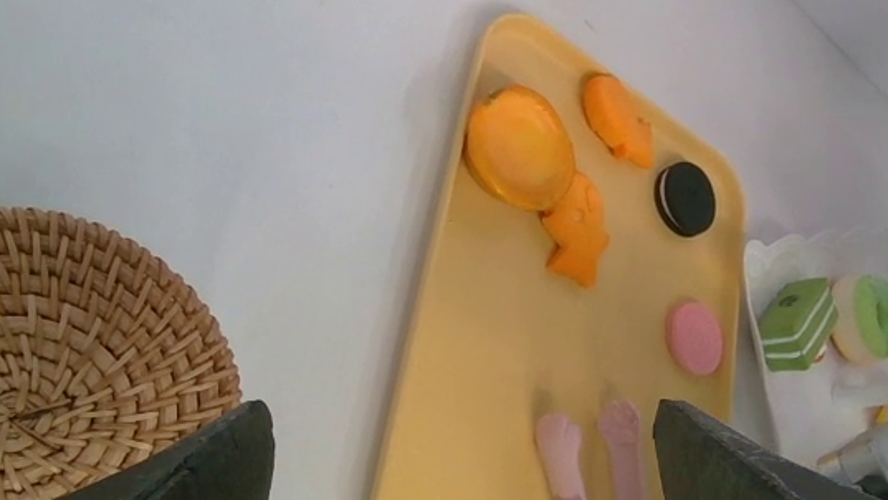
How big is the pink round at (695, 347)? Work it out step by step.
Real size ~ 4.6 cm
Edges: (695, 300), (695, 373)
Size in the image = 373 - 300 = 73 px
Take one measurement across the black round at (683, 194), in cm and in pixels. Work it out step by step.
Real size ~ 4.6 cm
Edges: (669, 166), (702, 232)
Size in the image = sqrt((702 - 669)**2 + (232 - 166)**2) = 74 px
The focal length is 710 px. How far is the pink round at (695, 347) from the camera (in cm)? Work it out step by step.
Depth = focal length * real size / size in the image = 710 * 4.6 / 73 = 44.7 cm
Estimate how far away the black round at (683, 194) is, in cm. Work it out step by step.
Depth = focal length * real size / size in the image = 710 * 4.6 / 74 = 44.1 cm
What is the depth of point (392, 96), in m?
0.342
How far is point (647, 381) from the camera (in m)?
0.410
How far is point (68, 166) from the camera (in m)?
0.255
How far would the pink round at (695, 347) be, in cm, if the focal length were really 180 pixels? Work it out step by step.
Depth = focal length * real size / size in the image = 180 * 4.6 / 73 = 11.3 cm
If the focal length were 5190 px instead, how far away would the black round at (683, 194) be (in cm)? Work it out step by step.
Depth = focal length * real size / size in the image = 5190 * 4.6 / 74 = 322.6 cm
